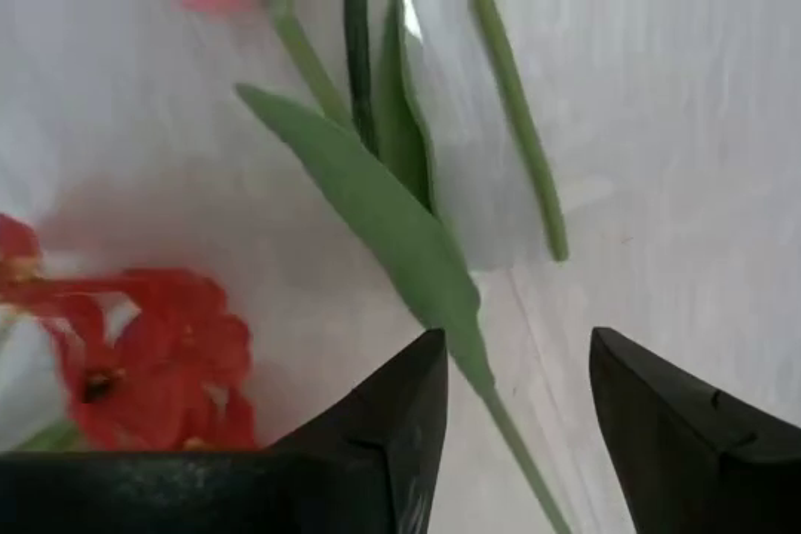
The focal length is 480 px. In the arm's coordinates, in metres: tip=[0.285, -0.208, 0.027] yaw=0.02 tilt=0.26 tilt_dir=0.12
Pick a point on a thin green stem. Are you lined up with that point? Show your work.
Thin green stem: pixel (491, 398)
Going straight down, the gripper lands at: (482, 298)
Offset right in the picture ≈ 0.004 m
Offset up in the picture ≈ -0.035 m
Picture right, in the arm's axes = (cos(yaw), sin(yaw)) = (cos(0.02), sin(0.02)) = (1.000, 0.020)
Picture up, in the arm's axes = (-sin(yaw), cos(yaw)) = (-0.020, 1.000)
Move = offset right × picture right + offset up × picture up = 0.004 × (1.000, 0.020) + (-0.035) × (-0.020, 1.000) = (0.005, -0.035) m
Goal = tip + move = (0.285, -0.208) + (0.005, -0.035) = (0.290, -0.243) m
Length of the move = √(0.005² + (-0.035)²) = 0.035 m
Lined up (within 0.02 m)? 0.035 ≥ 0.02, so no
